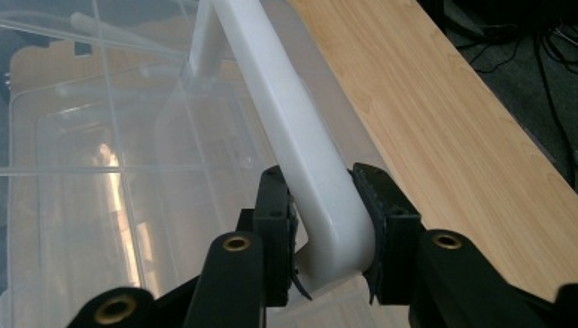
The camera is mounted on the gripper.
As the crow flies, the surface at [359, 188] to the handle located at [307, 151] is 1.9 cm.
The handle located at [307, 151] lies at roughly 9.2 cm from the camera.
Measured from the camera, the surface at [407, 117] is 41.8 cm away.
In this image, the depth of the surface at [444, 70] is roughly 46.1 cm.
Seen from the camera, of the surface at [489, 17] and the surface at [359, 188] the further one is the surface at [489, 17].
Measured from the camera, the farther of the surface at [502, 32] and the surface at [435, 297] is the surface at [502, 32].
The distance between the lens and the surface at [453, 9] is 149.4 cm.
